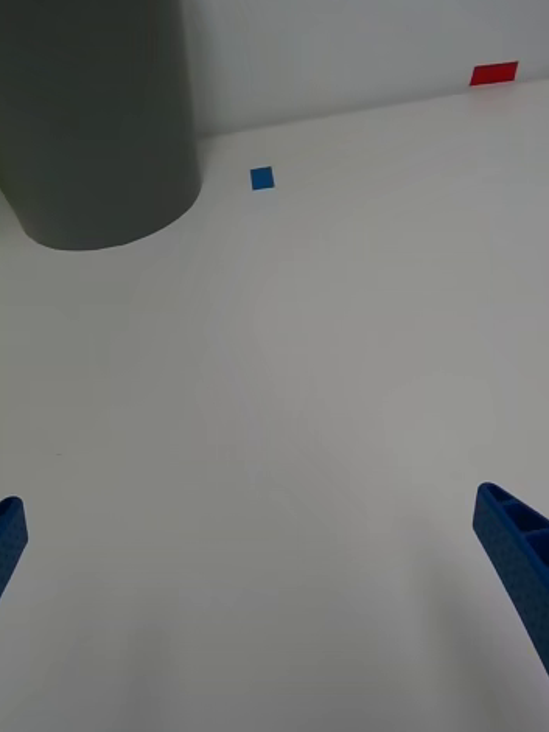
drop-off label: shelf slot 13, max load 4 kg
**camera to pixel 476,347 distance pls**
34.5 centimeters.

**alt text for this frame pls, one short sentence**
A wrist camera view of a mostly empty white surface with a dark gray round container and small colored markers near the back.

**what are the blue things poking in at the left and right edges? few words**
the gripper's fingers

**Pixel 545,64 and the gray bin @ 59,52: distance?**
44.1 centimeters.

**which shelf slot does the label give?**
The label gives shelf slot 13.

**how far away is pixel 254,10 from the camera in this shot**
52.1 centimeters.

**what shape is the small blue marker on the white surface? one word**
Square

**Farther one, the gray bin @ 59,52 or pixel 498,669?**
The gray bin @ 59,52.

